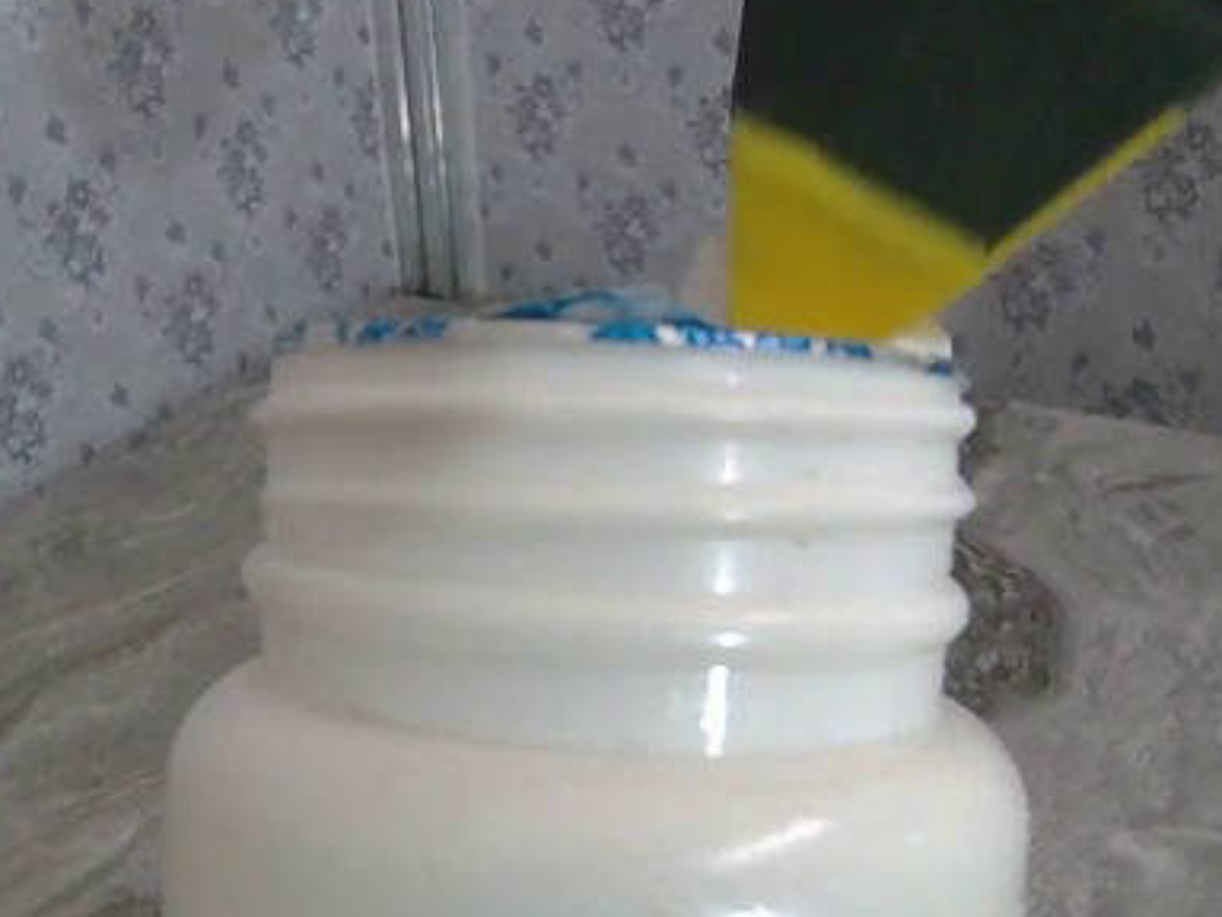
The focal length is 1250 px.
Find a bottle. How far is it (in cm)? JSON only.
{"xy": [603, 807], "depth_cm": 5.2}
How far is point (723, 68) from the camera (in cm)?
67.1
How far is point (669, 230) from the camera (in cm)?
73.5
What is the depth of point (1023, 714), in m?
0.408
